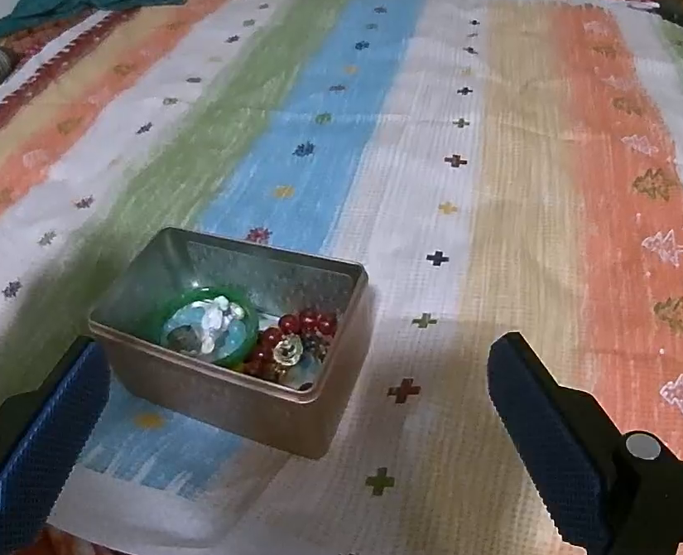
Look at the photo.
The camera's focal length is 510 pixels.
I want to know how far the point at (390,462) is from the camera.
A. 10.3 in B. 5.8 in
A
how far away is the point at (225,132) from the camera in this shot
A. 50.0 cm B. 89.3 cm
A
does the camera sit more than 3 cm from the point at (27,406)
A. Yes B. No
A
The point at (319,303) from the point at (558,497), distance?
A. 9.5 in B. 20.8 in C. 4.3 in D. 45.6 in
A
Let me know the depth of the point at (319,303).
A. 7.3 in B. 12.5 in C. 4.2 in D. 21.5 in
B
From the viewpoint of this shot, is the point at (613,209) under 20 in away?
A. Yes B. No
A
